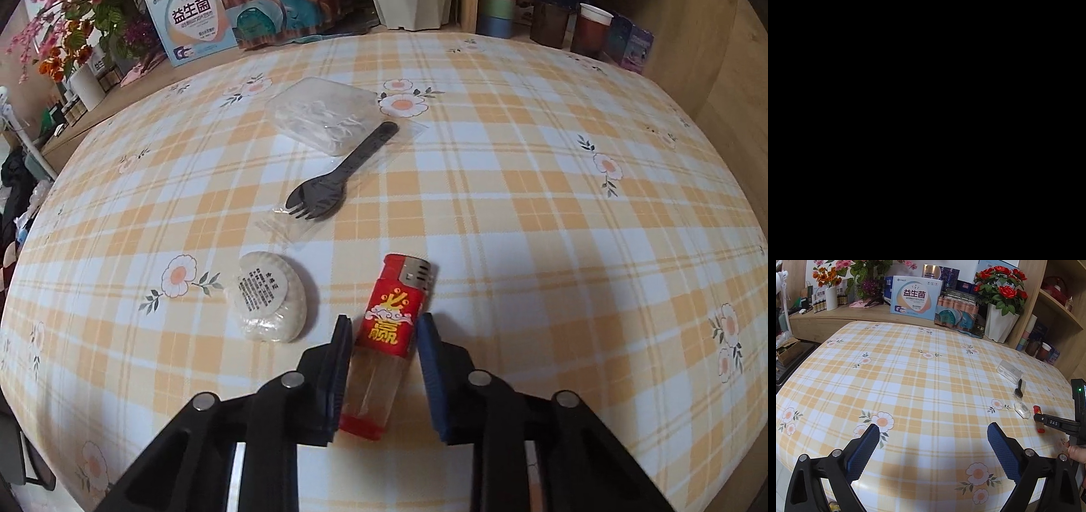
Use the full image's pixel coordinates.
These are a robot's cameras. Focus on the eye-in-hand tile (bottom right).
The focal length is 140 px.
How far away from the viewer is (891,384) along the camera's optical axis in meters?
0.274

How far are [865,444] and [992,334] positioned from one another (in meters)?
0.731

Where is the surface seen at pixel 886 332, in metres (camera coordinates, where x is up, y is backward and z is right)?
(0.190, -0.447, -0.156)

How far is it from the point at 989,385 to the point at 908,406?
208 millimetres

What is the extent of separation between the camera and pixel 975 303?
0.641 m

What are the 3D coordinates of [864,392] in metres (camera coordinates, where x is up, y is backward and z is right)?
(-0.013, -0.246, -0.130)

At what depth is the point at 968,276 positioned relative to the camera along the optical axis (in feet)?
2.298

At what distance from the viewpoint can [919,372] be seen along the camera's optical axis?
0.316 meters

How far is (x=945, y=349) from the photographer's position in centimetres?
42.2

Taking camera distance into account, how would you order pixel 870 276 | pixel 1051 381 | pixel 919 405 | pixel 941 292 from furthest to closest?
pixel 870 276
pixel 941 292
pixel 1051 381
pixel 919 405

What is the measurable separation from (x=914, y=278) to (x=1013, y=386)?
68.5cm

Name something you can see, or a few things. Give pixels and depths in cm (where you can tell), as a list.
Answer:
- lighter (1038,410): 29.1 cm
- cardboard box (788,350)
- fan (778,283)
- white vase (831,298): 69.2 cm

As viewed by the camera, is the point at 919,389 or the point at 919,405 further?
the point at 919,389

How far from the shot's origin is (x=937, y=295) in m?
0.607

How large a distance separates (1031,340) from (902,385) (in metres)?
0.792

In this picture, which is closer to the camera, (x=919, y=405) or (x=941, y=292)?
(x=919, y=405)

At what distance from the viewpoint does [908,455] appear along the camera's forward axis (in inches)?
7.11

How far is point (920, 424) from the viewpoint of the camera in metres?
0.222
